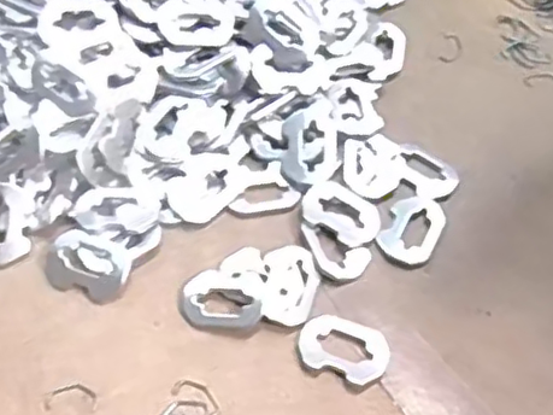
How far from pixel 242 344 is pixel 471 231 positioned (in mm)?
194

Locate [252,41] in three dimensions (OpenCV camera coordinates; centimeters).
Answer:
(-2.0, -13.5, 60.4)

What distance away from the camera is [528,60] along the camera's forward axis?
667 mm

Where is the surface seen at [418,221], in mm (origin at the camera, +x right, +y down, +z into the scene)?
(108, 11, 561)

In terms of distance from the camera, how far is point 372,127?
23.57 inches

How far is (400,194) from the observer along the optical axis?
0.578 metres

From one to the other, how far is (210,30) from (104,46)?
0.281 ft

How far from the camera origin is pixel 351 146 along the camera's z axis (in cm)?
58.7

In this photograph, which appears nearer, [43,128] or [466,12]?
[43,128]

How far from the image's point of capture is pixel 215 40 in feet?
1.986

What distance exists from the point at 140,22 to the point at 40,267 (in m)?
0.209

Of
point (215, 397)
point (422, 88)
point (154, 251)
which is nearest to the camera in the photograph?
point (215, 397)

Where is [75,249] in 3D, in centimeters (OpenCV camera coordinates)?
(-14.4, 3.0, 53.2)

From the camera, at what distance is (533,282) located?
534mm

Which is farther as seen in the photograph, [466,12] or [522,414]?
[466,12]

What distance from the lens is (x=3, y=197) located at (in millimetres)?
546

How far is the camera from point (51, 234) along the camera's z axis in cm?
54.8

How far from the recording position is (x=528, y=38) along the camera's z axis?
0.680 metres

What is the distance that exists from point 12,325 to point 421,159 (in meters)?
0.330

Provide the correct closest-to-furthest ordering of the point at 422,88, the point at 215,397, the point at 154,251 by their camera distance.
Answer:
the point at 215,397 < the point at 154,251 < the point at 422,88

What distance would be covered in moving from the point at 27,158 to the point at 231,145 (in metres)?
0.156

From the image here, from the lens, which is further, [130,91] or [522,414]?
[130,91]

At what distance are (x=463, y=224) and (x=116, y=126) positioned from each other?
0.273 meters
